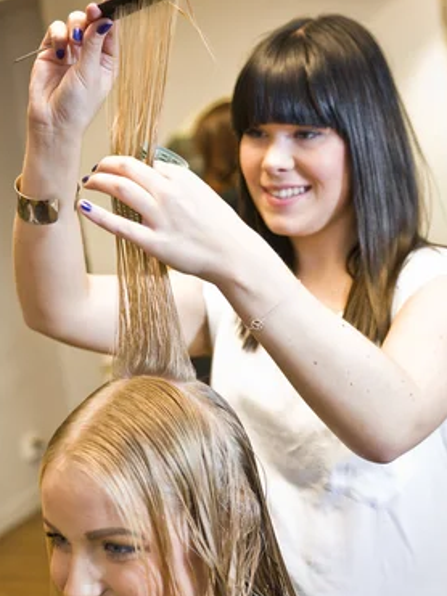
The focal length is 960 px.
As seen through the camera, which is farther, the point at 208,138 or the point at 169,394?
the point at 208,138

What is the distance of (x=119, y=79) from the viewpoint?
102 cm

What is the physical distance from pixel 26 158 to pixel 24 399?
3.79 meters

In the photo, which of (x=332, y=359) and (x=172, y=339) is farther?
(x=172, y=339)

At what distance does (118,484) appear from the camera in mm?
1001

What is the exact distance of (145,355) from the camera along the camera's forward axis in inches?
43.1

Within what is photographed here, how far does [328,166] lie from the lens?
1229mm

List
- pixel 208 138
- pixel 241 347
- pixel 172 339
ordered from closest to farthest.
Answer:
pixel 172 339
pixel 241 347
pixel 208 138

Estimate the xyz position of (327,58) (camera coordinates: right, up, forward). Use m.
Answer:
(0.13, 0.30, 1.23)

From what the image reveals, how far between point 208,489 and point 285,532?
0.22m

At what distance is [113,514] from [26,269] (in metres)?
0.33

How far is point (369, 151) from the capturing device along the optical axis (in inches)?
48.8

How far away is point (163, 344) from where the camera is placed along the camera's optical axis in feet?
3.58

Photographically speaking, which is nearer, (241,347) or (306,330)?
(306,330)

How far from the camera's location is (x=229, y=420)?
3.57ft

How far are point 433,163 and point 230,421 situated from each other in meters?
2.70

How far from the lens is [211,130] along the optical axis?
10.9ft

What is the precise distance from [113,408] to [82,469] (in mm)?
76

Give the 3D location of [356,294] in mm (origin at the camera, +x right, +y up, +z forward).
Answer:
(172, 4, 1250)

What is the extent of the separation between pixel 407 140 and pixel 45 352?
12.2 feet

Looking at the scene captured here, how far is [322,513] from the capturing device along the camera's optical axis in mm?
1210

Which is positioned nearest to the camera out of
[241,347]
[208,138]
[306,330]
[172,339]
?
[306,330]

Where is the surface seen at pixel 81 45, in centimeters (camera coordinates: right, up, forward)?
(-14, 25, 99)
